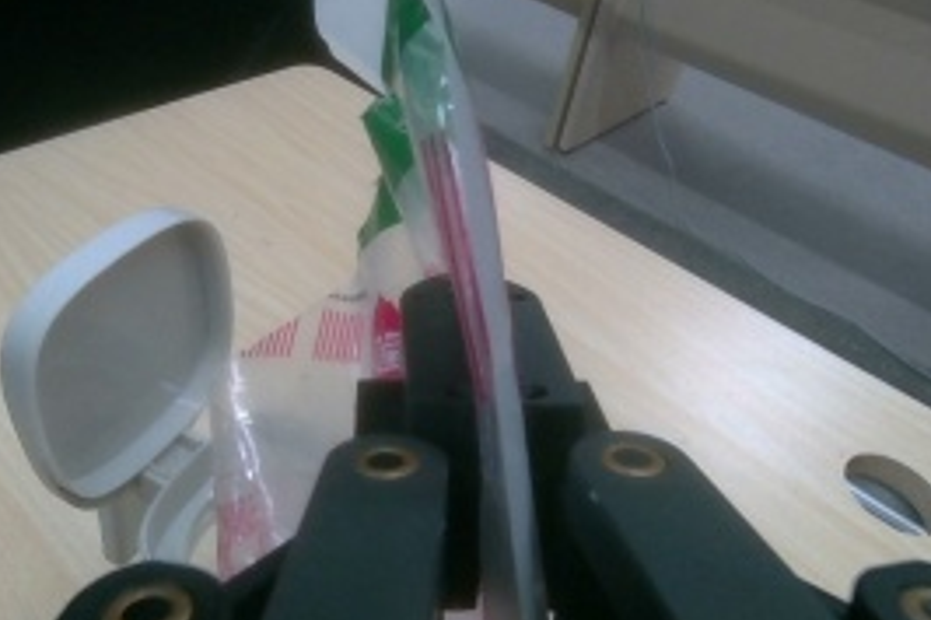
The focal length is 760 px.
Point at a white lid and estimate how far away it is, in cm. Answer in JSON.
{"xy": [117, 341], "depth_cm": 20.5}
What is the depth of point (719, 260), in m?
1.652
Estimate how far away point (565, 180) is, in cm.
181.7
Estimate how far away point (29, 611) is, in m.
0.294
